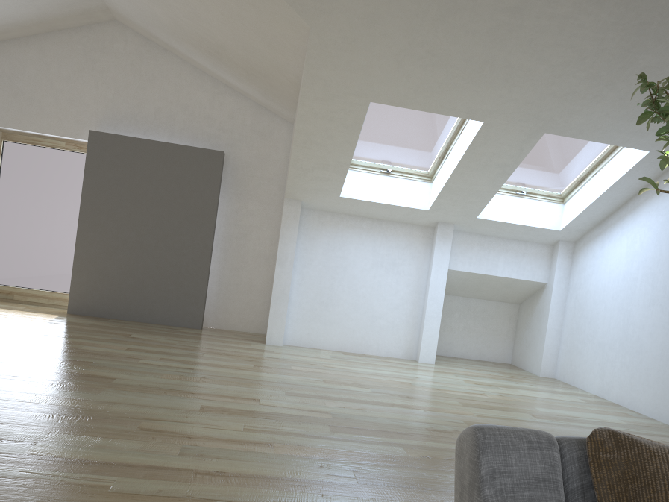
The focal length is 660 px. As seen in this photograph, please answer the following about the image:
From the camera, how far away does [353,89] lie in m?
5.79

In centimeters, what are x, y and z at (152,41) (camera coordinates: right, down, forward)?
(-228, -262, 866)

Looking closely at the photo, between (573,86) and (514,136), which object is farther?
(514,136)

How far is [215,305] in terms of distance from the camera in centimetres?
869

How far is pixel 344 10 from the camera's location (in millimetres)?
4943

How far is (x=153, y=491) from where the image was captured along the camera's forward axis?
2666 millimetres

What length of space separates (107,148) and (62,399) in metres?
4.94

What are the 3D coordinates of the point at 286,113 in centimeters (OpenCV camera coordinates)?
(-59, -170, 840)

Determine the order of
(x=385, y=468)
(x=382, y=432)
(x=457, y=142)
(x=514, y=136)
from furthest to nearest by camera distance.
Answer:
(x=457, y=142) → (x=514, y=136) → (x=382, y=432) → (x=385, y=468)

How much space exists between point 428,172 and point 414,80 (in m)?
2.18

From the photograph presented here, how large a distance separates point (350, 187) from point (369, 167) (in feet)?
1.04

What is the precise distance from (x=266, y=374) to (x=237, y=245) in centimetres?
330

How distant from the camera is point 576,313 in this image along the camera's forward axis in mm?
7801

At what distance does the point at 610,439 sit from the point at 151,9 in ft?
22.8

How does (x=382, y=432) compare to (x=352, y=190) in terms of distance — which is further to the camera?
(x=352, y=190)

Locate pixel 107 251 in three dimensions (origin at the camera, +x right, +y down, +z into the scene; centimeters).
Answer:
(-277, 2, 827)

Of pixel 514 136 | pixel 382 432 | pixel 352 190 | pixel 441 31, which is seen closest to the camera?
pixel 382 432

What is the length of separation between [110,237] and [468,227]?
437 centimetres

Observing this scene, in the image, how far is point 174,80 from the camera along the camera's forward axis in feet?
28.5

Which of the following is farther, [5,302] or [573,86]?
[5,302]

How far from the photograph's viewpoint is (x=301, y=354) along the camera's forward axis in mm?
7257

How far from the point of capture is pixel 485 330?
9034mm

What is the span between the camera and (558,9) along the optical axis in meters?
4.70
